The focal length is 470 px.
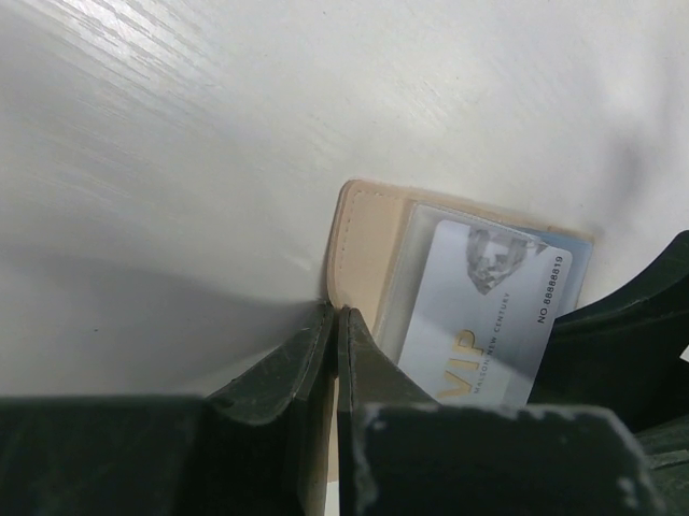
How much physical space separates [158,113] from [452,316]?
0.11 meters

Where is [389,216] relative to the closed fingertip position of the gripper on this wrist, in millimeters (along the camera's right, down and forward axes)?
(16, -32, 2)

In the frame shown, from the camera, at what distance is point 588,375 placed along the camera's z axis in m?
0.17

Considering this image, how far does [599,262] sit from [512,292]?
11.3 cm

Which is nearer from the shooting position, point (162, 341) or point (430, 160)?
point (162, 341)

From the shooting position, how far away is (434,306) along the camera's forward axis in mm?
158

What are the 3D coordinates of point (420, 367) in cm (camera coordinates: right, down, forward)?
(2.7, 3.8, 16.2)

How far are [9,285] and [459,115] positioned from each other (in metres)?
0.14

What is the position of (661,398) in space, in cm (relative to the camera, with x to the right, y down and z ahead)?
(12.5, 5.6, 17.9)

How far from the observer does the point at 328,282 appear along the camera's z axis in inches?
5.80

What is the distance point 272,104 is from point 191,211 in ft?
0.11

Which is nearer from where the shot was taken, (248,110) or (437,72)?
(248,110)

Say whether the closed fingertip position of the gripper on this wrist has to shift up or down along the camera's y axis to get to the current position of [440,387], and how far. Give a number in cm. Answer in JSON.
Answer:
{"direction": "down", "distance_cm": 2.8}

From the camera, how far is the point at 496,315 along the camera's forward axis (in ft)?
0.53

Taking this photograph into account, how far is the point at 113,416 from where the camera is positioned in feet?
0.11

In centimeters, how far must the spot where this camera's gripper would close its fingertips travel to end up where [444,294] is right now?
3.7

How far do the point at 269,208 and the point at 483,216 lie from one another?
89 mm

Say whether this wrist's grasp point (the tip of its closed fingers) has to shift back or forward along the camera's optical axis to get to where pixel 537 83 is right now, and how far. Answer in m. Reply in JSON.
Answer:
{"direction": "forward", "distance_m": 0.023}

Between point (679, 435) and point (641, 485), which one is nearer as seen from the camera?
point (641, 485)

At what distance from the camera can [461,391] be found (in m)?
0.17

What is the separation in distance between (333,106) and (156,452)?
0.369 feet

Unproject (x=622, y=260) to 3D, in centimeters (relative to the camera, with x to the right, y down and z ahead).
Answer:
(15.9, 0.2, 26.1)

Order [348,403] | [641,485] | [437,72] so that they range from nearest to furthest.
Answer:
[641,485], [348,403], [437,72]

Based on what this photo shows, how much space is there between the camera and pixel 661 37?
208mm

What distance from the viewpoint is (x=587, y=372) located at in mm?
175

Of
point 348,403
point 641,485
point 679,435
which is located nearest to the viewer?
point 641,485

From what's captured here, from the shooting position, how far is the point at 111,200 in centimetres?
10.7
